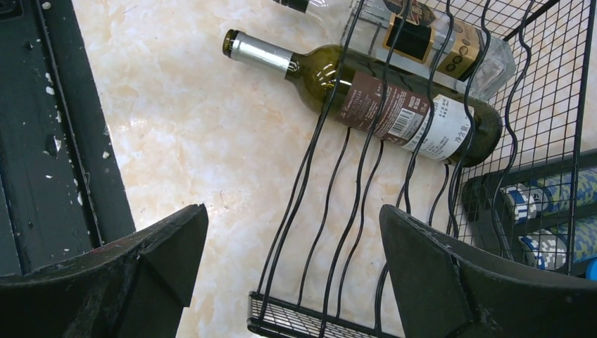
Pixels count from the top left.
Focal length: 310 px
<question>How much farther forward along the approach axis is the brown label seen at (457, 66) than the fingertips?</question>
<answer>Approximately 21.6 centimetres.</answer>
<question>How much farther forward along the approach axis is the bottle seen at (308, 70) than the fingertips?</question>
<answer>Approximately 19.1 centimetres.</answer>
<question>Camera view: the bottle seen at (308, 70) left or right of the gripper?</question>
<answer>Right.</answer>
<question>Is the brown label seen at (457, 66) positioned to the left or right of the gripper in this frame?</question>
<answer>Right.</answer>
